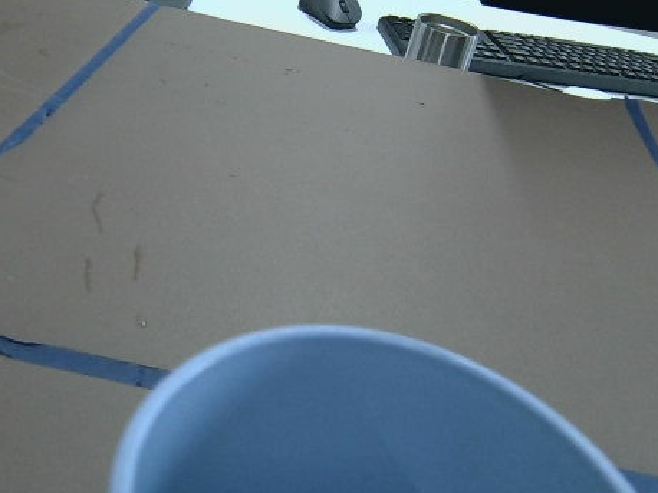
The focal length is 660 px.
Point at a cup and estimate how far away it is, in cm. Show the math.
Pixel: (444, 40)
Endpoints: (410, 33), (475, 49)
Span in pixels = sqrt((475 - 410)^2 + (49 - 33)^2) = 67 px
Real span: about 5.7 cm
Distance = focal length * real span / span in pixels = 660 * 5.7 / 67 = 56.1 cm
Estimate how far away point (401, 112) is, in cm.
46.9
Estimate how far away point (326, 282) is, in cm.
30.8
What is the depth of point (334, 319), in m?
0.288
